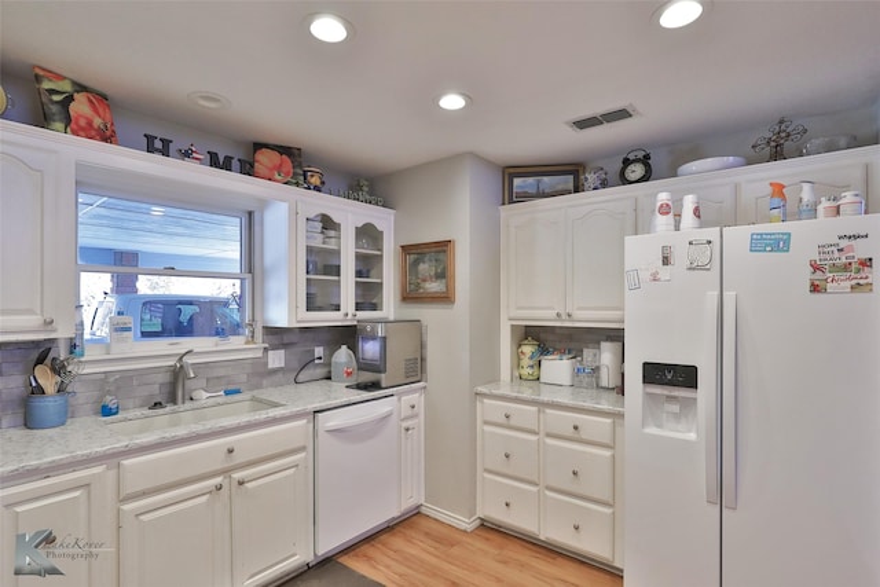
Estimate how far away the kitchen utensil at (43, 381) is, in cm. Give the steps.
Edge pixels: (39, 364), (53, 394)
Physical size ~ 14.6 cm
Size in pixels = sqrt((53 - 39)**2 + (394 - 364)**2) = 33 px
Focal length ~ 430 px
Distance = focal length * physical size / size in pixels = 430 * 14.6 / 33 = 190.2 cm
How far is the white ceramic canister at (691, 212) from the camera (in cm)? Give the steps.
Edge pixels: (691, 193), (690, 229)
Physical size ~ 17.3 cm
Size in pixels = sqrt((691 - 690)**2 + (229 - 193)**2) = 36 px
Distance = focal length * physical size / size in pixels = 430 * 17.3 / 36 = 206.6 cm
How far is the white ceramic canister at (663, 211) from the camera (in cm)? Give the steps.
Edge pixels: (663, 191), (663, 231)
Physical size ~ 19.8 cm
Size in pixels = 231 - 191 = 40 px
Distance = focal length * physical size / size in pixels = 430 * 19.8 / 40 = 212.8 cm
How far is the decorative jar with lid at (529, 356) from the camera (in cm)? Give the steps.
Edge pixels: (530, 337), (527, 380)
Physical size ~ 31.4 cm
Size in pixels = sqrt((530 - 527)**2 + (380 - 337)**2) = 43 px
Distance = focal length * physical size / size in pixels = 430 * 31.4 / 43 = 314.0 cm
